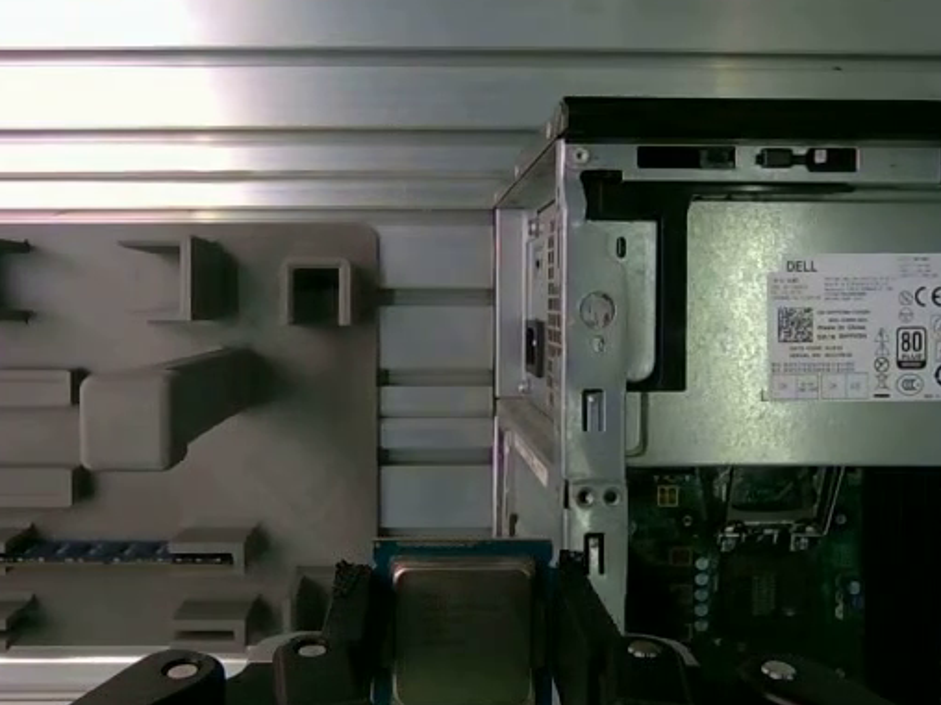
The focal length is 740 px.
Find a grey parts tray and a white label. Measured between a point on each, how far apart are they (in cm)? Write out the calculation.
Grey parts tray: pixel (154, 422), depth: about 21.8 cm
White label: pixel (867, 326), depth: about 20.8 cm
Difference in the image plane: about 21.0 cm
Depth difference = 21.8 - 20.8 = 1.0 cm
Total distance = sqrt(difference in the image plane^2 + depth difference^2) = sqrt(21.0^2 + 1.0^2) = 21.0 cm
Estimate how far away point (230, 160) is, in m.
0.36
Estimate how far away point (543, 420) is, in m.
0.29
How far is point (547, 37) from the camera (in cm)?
36.4
